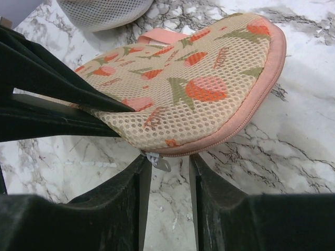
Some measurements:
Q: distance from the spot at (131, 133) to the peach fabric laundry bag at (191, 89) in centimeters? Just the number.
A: 4.5
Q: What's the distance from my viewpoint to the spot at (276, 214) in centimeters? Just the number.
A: 3.1
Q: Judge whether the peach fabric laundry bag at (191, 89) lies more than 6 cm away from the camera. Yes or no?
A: Yes.
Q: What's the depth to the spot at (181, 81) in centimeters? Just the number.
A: 14.9
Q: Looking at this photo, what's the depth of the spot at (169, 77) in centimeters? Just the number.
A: 16.2
